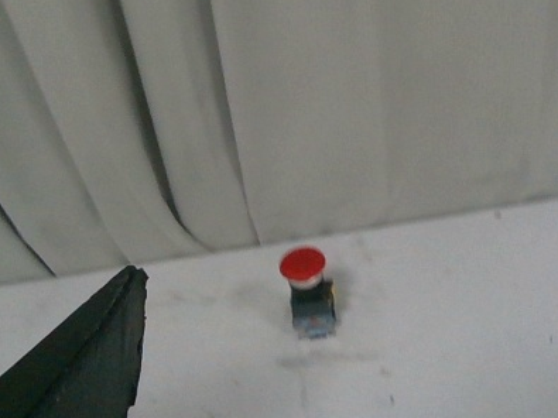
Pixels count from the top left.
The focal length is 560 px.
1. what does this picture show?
a small push button with a round red top stands on a whitish surface in front of pale grey draped fabric, with a dark gripper finger poking in at the lower left.
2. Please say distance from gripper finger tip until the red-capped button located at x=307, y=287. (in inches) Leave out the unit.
14.5
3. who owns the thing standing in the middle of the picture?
i can't tell who owns it from the photo.
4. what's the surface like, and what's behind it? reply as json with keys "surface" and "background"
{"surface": "flat, whitish, with a few faint marks", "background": "pale grey fabric hanging in folds, like a curtain"}
